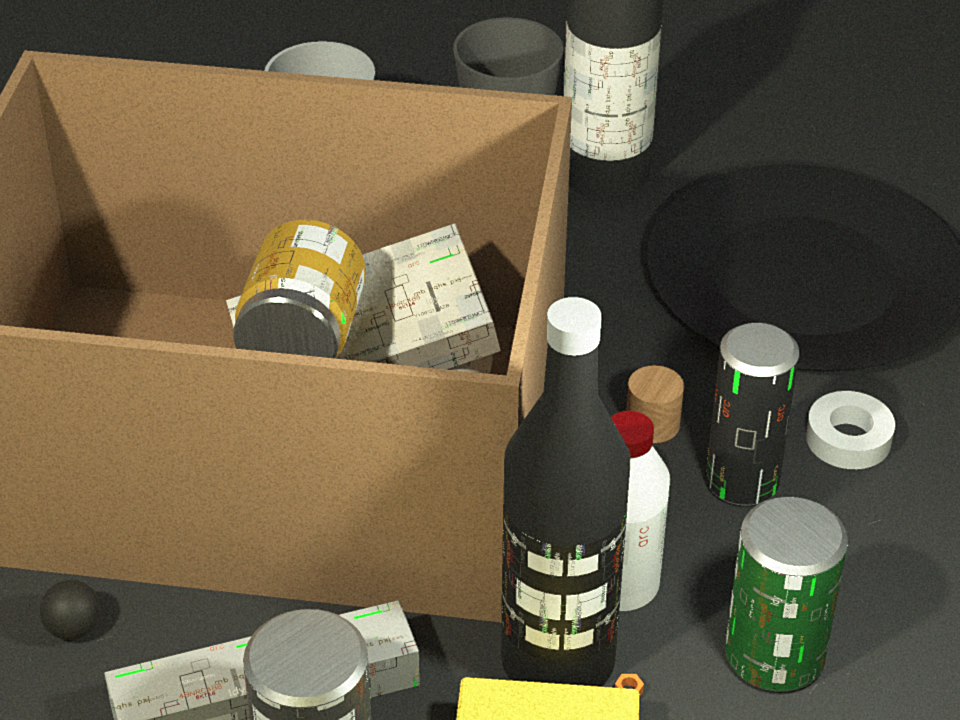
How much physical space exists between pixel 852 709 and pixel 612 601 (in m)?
0.179

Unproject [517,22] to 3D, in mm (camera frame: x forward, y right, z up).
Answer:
(1703, 32, 286)

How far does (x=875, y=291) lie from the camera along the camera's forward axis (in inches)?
62.87

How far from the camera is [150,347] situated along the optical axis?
1.226m

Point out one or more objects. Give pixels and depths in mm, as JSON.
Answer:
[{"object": "jar", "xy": [301, 291], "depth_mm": 1320}]

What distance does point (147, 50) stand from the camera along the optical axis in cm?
184.9

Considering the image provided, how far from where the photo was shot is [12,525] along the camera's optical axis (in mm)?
1355

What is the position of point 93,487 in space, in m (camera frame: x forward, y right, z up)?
(1.317, -0.253, -0.084)

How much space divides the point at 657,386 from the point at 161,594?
0.385 m

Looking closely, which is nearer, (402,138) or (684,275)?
(402,138)

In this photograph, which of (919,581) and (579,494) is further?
(919,581)

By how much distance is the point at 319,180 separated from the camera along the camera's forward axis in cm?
149.2

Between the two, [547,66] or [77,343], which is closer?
[77,343]

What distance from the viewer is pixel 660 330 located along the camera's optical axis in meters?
1.568

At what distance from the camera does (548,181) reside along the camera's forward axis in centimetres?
134.8

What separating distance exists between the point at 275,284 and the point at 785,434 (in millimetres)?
369

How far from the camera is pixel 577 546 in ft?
3.944

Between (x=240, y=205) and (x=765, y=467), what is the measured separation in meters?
0.442
